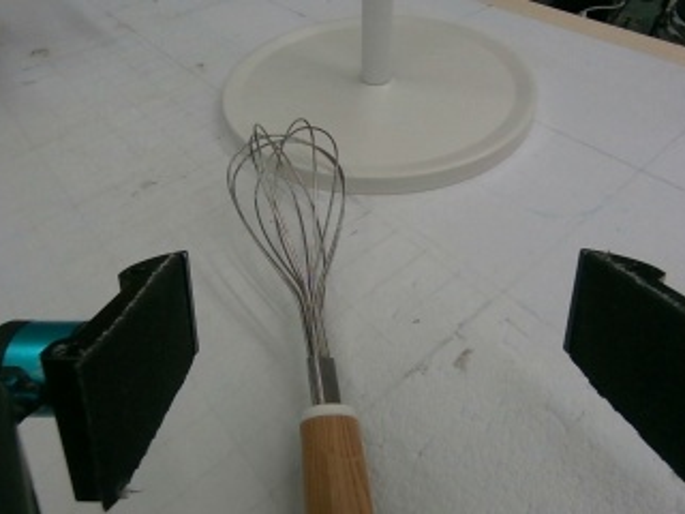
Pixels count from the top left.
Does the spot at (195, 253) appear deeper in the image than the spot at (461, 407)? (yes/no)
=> yes
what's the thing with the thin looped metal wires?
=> a whisk
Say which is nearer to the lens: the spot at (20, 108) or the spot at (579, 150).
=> the spot at (579, 150)
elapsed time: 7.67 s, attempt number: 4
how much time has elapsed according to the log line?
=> the elapsed time is 7.67 s.
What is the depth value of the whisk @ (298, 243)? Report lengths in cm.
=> 22.9 centimeters
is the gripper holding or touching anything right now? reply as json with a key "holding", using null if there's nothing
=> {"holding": null}
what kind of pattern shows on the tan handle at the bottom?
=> wood grain
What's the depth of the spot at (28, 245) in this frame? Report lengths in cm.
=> 23.9 centimeters
